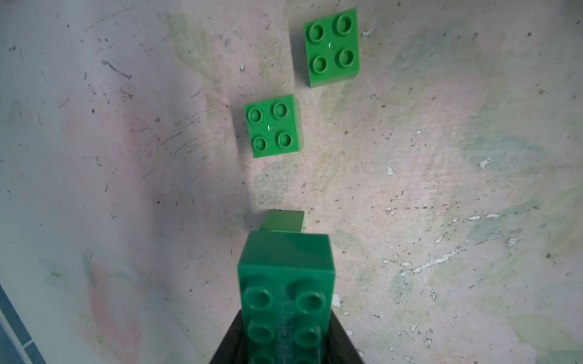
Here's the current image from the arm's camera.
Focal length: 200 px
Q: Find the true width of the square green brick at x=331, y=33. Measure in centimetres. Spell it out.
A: Three centimetres.
